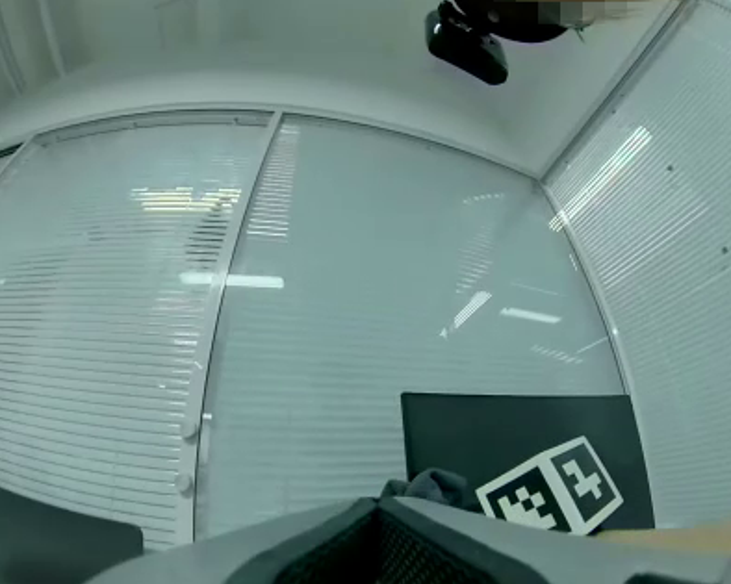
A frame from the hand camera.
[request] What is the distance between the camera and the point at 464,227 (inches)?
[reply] around 37.3 in
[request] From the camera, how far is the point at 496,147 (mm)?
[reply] around 1385 mm
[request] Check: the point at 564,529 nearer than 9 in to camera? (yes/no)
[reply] yes
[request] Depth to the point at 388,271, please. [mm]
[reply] around 754 mm
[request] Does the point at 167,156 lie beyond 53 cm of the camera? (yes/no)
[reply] yes
